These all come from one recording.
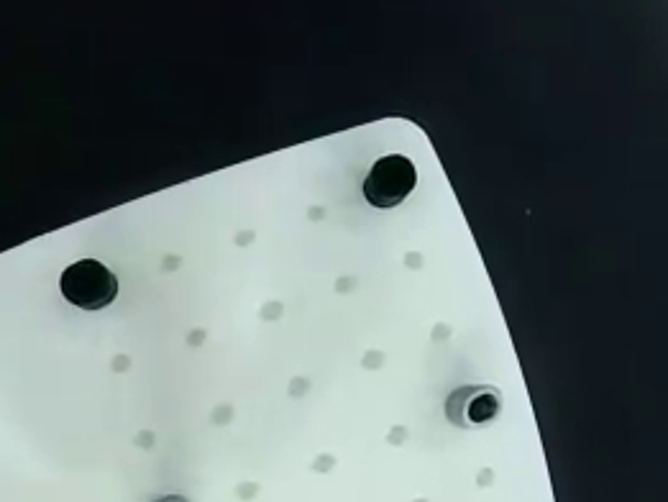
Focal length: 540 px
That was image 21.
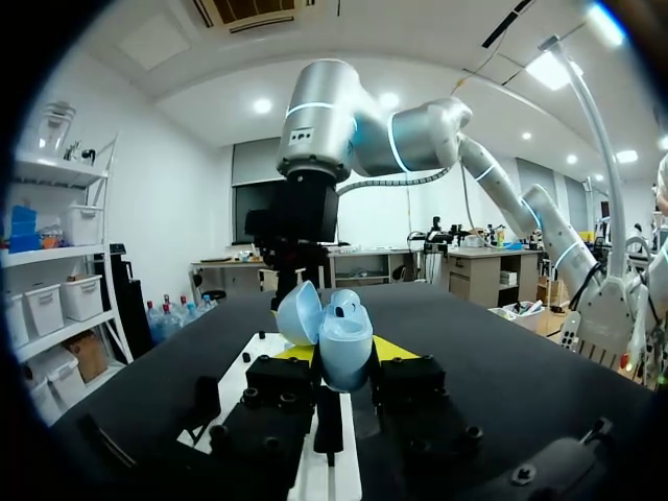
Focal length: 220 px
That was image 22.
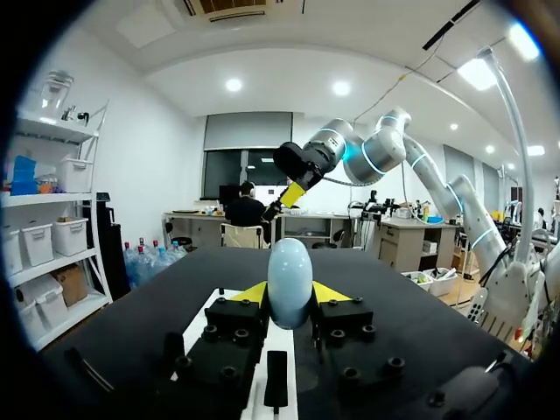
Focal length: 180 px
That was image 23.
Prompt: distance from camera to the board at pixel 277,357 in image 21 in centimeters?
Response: The board at pixel 277,357 in image 21 sits about 12.9 cm away.

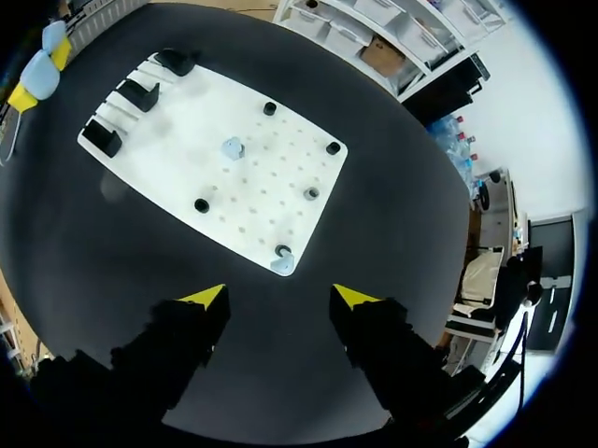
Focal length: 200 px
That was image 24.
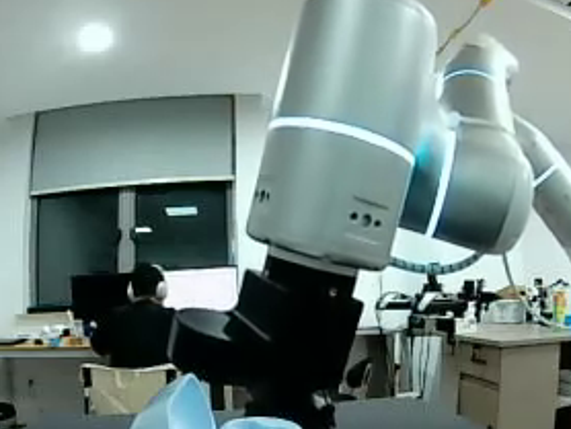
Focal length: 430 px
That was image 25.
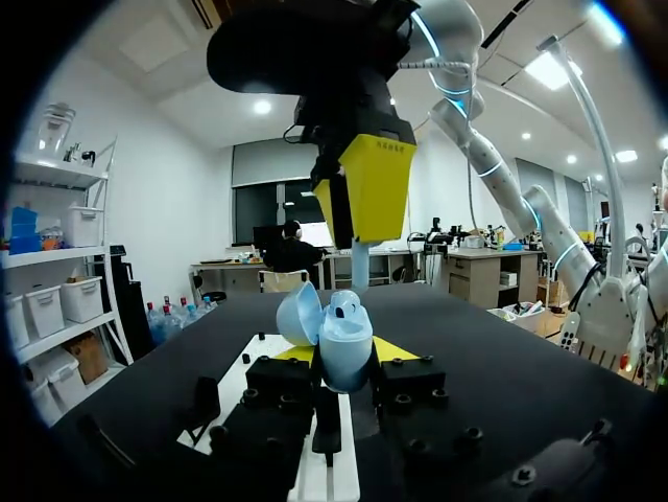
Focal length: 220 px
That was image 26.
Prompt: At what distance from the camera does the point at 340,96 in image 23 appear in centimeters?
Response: It's about 215.0 cm away.

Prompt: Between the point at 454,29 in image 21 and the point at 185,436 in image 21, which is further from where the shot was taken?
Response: The point at 454,29 in image 21 lies farther out.

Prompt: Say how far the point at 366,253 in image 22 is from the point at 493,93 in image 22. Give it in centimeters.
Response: Around 235.2 cm.

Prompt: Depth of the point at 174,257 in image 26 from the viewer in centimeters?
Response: Its depth is about 190.9 cm.

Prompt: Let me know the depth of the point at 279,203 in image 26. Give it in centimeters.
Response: Somewhere near 294.1 cm.

